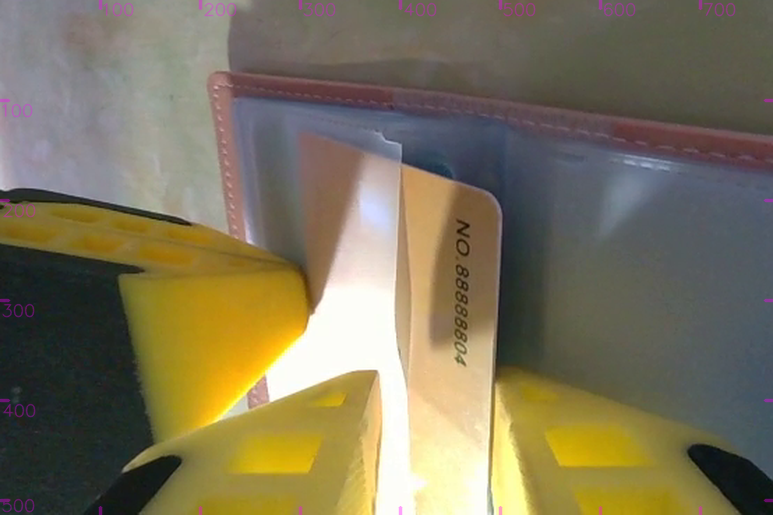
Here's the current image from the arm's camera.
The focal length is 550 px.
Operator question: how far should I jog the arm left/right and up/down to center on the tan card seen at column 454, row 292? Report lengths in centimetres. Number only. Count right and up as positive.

[0, 2]

